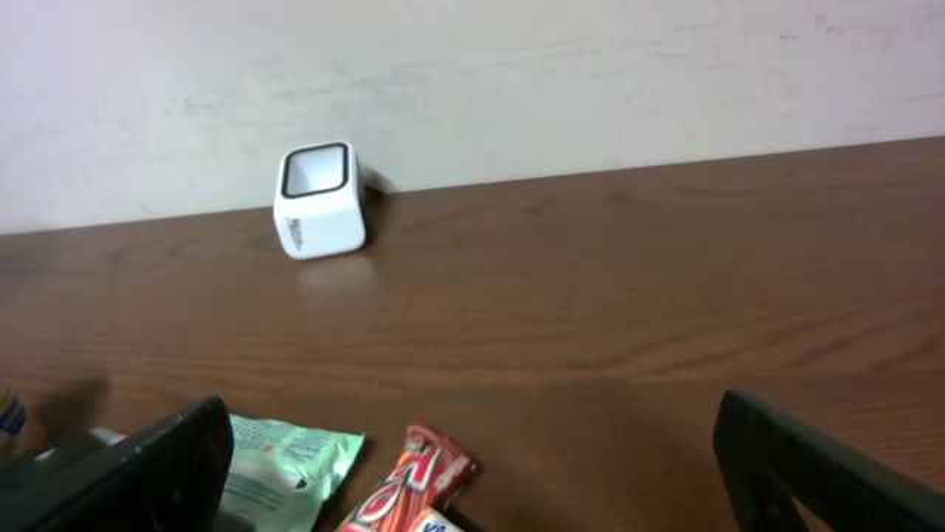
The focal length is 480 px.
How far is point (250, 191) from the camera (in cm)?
64.0
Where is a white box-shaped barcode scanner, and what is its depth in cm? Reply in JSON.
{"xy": [316, 207], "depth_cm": 47.3}
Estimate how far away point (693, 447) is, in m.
0.258
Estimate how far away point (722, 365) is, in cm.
30.1
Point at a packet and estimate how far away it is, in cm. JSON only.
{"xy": [290, 466], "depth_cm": 25.7}
